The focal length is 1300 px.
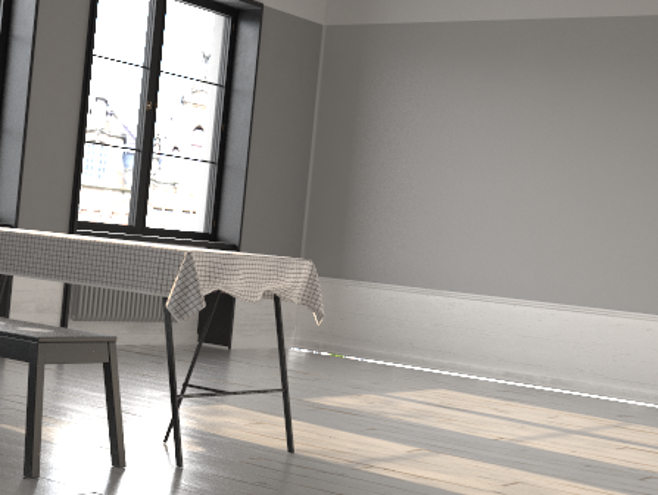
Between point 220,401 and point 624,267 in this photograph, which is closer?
point 220,401

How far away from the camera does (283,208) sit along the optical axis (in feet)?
33.9

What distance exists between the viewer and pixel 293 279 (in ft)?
17.1

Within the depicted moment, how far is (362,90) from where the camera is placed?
10368 mm

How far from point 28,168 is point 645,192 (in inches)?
164

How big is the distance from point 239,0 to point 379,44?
51.1 inches

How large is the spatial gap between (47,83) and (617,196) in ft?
13.0

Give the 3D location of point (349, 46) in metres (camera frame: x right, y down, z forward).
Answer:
(0.16, -1.60, 10.45)

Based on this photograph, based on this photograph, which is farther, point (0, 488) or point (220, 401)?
point (220, 401)

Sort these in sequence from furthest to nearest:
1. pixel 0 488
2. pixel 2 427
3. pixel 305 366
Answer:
pixel 305 366
pixel 2 427
pixel 0 488

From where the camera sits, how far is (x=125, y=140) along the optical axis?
53.9m

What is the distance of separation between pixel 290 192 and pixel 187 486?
617cm

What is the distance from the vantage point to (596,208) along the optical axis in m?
9.28

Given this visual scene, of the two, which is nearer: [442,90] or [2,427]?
[2,427]

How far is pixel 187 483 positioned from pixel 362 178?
6123 mm

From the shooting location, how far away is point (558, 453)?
20.1ft

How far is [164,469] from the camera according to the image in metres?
4.62

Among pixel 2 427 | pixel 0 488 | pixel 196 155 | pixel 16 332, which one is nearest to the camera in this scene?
pixel 0 488

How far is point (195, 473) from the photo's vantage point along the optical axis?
15.1 feet

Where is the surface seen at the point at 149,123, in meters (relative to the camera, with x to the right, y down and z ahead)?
(-1.28, -0.89, 9.21)

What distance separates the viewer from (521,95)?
963 centimetres

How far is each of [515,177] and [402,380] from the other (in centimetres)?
184

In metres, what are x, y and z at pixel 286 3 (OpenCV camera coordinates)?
(-0.34, -1.90, 10.14)
